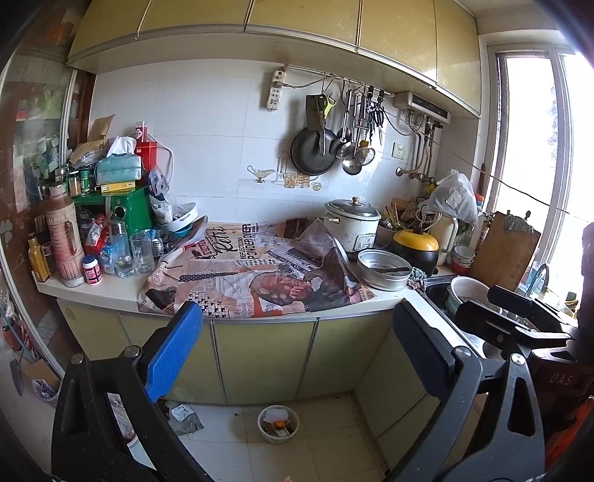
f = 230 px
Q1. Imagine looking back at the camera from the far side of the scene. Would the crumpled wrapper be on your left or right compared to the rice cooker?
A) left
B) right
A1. B

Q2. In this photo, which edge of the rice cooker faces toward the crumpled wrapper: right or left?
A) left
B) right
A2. A

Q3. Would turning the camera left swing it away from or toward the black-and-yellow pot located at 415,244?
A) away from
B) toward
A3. A

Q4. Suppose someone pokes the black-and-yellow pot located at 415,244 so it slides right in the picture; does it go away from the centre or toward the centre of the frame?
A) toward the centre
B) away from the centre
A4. B

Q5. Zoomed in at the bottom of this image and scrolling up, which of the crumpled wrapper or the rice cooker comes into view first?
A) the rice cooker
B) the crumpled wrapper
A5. B

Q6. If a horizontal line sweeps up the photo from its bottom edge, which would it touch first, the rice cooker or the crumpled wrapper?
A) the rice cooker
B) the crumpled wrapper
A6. B

